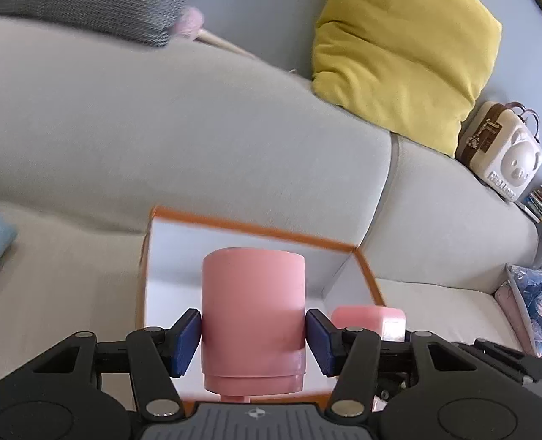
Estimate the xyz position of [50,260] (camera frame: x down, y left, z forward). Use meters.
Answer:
(0.050, 0.294, 0.343)

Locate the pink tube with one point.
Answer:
[368, 318]

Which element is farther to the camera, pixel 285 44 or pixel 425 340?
pixel 285 44

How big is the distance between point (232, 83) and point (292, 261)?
396mm

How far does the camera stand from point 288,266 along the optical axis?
0.130 m

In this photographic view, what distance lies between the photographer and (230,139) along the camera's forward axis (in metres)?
0.467

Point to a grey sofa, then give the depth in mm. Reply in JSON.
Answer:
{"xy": [170, 127], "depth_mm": 435}

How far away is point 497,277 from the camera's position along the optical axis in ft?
2.702

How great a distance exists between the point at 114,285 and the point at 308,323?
1.063ft

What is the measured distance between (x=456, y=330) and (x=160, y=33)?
825mm

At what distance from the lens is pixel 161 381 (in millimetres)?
67

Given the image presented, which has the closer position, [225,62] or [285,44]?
[225,62]

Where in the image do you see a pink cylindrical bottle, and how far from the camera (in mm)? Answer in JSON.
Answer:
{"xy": [252, 318], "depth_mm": 119}

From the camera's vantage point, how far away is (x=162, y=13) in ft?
1.260

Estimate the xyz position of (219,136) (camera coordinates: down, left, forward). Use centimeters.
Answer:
(-12.7, 7.8, 46.1)

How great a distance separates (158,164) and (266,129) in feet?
0.573

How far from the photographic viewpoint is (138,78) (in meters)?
0.402

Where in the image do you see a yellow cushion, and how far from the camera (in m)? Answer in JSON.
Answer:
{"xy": [403, 51], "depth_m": 0.502}

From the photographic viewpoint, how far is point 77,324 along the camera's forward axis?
30.1cm

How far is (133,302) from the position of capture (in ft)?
1.174

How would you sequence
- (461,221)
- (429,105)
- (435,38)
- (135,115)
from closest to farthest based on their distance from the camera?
(135,115) < (435,38) < (429,105) < (461,221)

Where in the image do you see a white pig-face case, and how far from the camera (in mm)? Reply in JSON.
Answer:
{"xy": [504, 153], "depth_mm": 659}
